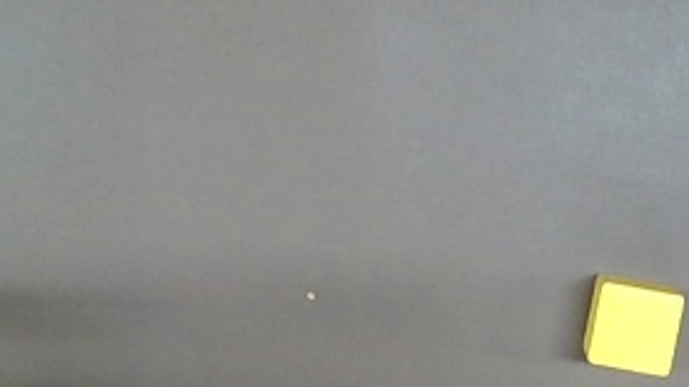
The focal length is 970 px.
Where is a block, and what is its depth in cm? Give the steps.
Location: (637, 325)
Edge pixels: (584, 316), (679, 335)
Size in pixels = sqrt((679 - 584)**2 + (335 - 316)**2) = 97 px
Real size ~ 5.7 cm
Depth = focal length * real size / size in pixels = 970 * 5.7 / 97 = 57.0 cm
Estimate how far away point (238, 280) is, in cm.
62.5
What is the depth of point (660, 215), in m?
0.61
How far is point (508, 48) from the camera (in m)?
0.59
